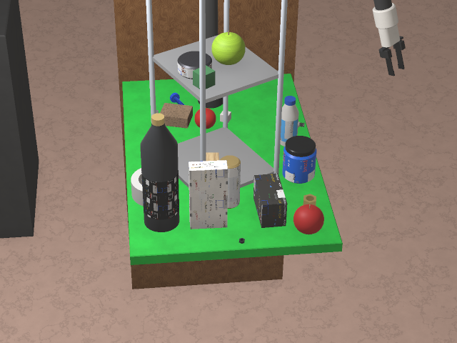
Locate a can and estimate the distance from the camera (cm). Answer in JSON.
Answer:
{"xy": [191, 63], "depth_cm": 242.5}

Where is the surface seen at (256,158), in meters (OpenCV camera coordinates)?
(0.076, -0.034, 2.678)

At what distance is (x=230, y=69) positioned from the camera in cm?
247.1

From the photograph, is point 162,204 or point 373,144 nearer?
point 162,204

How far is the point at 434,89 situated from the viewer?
15.099 ft

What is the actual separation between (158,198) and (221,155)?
1.168 ft

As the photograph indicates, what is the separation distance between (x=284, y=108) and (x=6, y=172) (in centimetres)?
128.8

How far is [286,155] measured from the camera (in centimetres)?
257.2

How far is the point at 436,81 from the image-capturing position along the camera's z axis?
4.658 meters

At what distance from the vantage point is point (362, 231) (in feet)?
12.411

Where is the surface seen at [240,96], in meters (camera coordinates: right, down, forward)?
(0.037, -0.221, 2.945)

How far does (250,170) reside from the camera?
263.6 cm

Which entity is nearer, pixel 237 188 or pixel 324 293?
pixel 237 188

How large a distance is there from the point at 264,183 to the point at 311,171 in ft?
0.550

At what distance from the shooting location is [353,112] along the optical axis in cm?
444.1

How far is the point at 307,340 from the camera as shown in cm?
333.0

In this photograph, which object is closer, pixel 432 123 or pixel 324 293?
pixel 324 293

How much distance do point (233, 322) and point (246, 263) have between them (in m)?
0.226

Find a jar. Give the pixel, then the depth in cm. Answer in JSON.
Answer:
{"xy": [299, 159], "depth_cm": 255.7}
